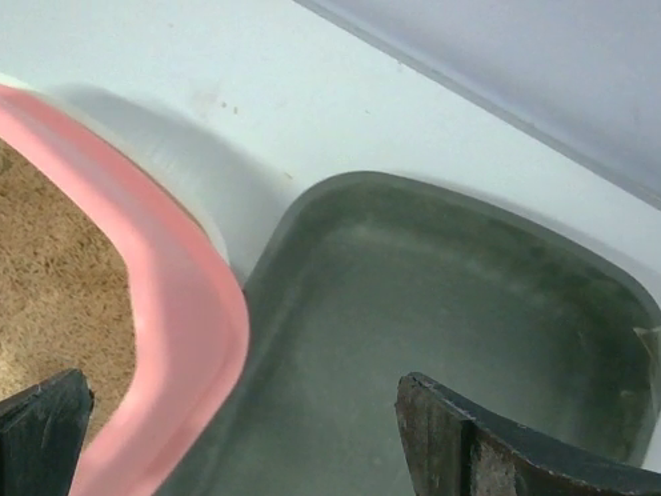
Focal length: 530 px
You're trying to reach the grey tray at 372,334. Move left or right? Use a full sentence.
Measured against the claw, the grey tray at 372,334 lies right.
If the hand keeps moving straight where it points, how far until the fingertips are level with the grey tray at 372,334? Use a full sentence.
Counting only the direction the gripper points, the grey tray at 372,334 is ahead of the jaw tips by 15.5 cm.
